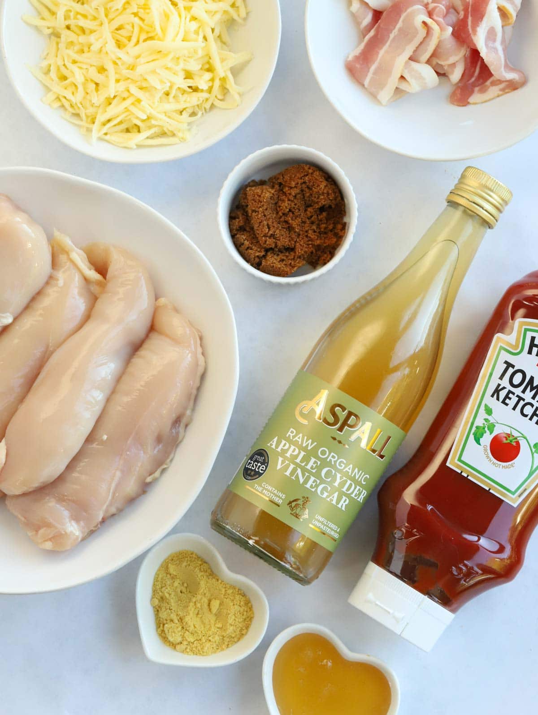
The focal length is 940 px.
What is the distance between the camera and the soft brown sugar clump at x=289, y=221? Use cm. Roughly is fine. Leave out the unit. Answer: 58
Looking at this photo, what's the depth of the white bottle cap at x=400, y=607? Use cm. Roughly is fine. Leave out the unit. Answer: 55
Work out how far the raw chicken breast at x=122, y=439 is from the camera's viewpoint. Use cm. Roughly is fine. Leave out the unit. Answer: 52
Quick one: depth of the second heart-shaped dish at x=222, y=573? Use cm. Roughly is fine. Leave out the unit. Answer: 59
